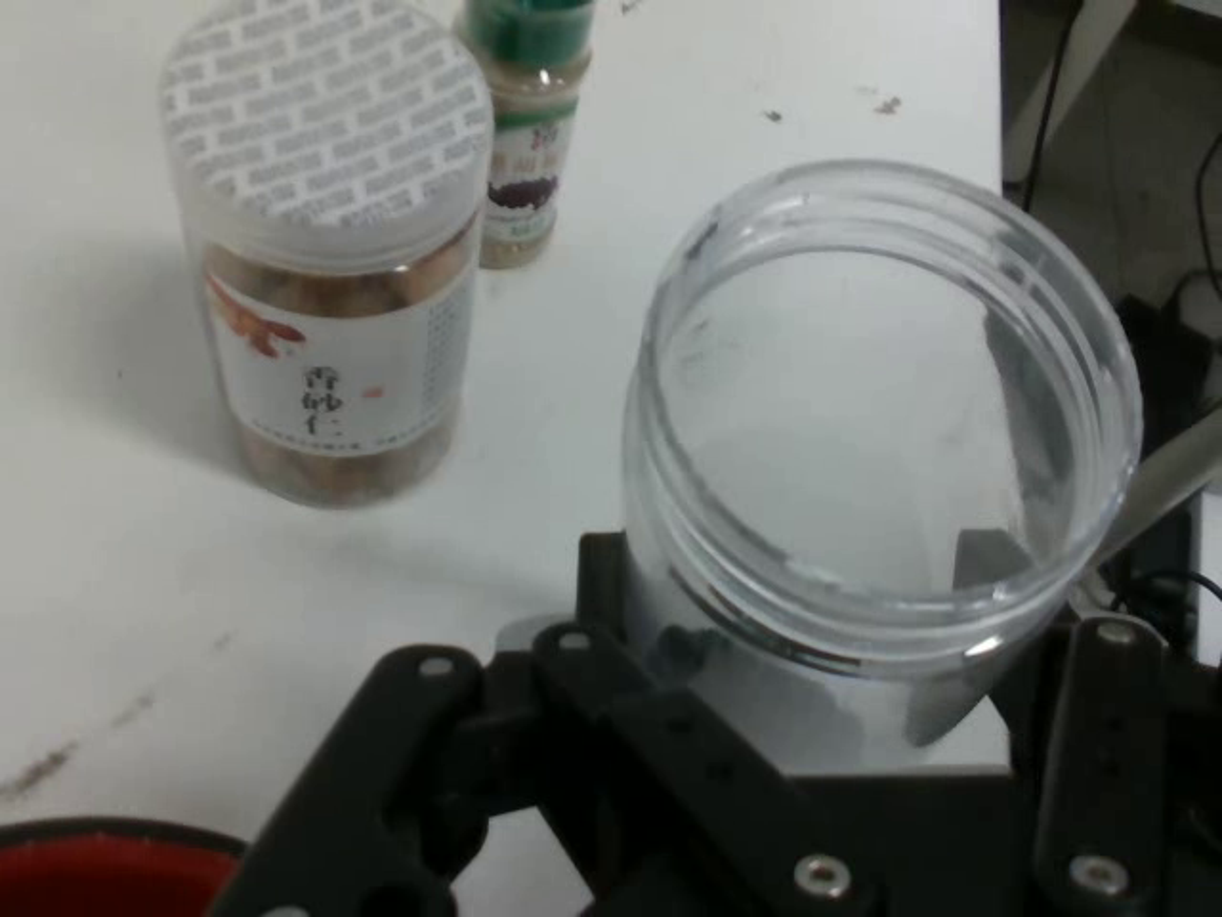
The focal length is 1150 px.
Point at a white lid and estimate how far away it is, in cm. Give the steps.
Location: (329, 123)
Edge pixels: (167, 136), (489, 136)
Size in the image = 489 − 167 = 322 px
True size ≈ 6.0 cm
Distance from the camera = focal length × true size ÷ size in the image = 1150 × 6.0 ÷ 322 = 21.4 cm
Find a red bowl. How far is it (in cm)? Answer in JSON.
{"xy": [100, 868], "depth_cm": 21.1}
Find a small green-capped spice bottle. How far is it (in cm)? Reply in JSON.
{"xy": [527, 46], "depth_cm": 29.3}
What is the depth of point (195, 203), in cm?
22.2
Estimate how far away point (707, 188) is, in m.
0.40
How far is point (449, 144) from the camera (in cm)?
22.8
